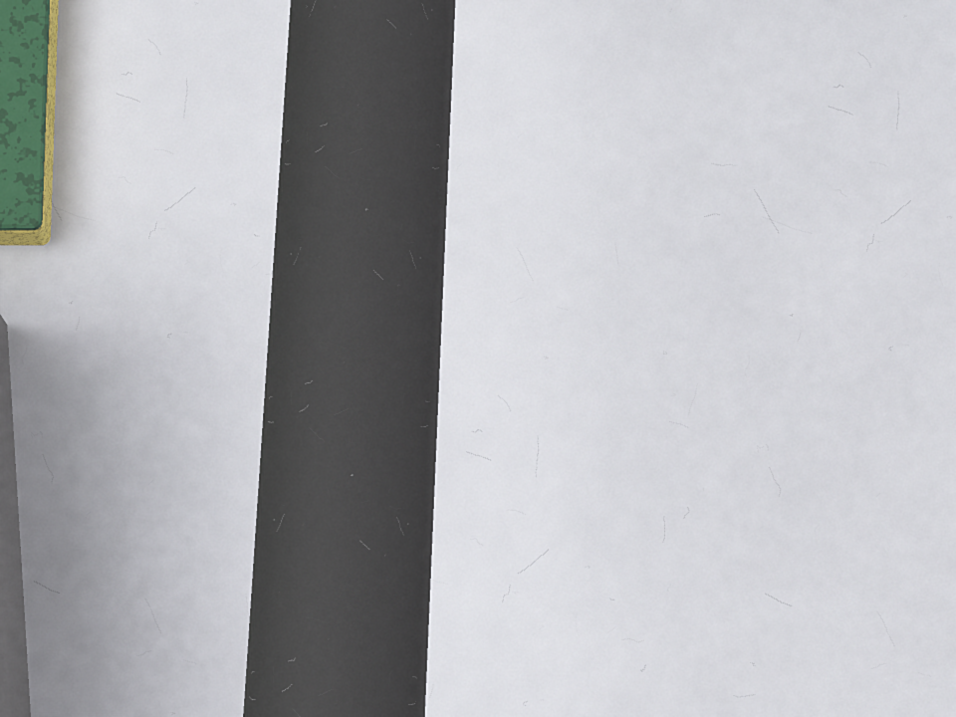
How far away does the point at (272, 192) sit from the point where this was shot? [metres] 1.27 meters.
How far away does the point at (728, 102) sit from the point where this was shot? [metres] 1.28 meters.
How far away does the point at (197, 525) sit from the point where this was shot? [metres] 1.24 meters.
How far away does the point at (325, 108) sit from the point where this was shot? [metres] 0.88 meters.
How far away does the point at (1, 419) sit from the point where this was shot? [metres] 1.22 meters.
